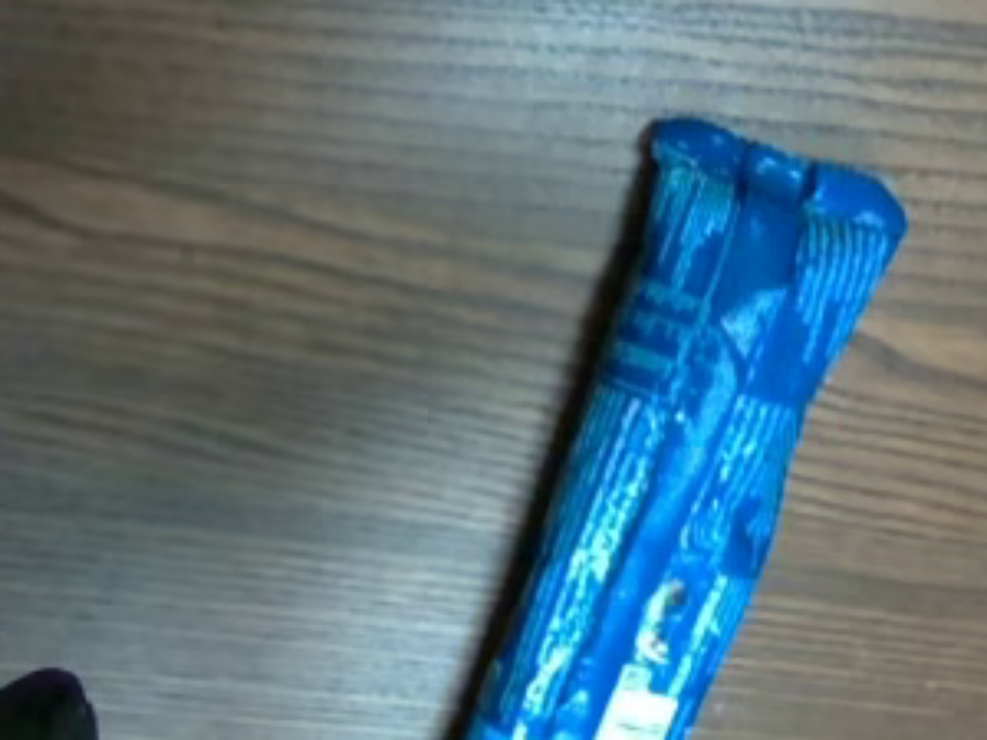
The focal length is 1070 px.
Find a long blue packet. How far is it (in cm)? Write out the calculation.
Pixel: (774, 225)
Edges: (558, 490), (761, 559)
Size in pixels = √((761 − 558)² + (559 − 490)²) = 214 px
Actual size ≈ 5.1 cm
Depth = focal length × actual size ÷ size in pixels = 1070 × 5.1 ÷ 214 = 25.5 cm
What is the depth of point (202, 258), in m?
0.23
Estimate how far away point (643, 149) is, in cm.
24.6
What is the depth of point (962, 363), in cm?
28.2
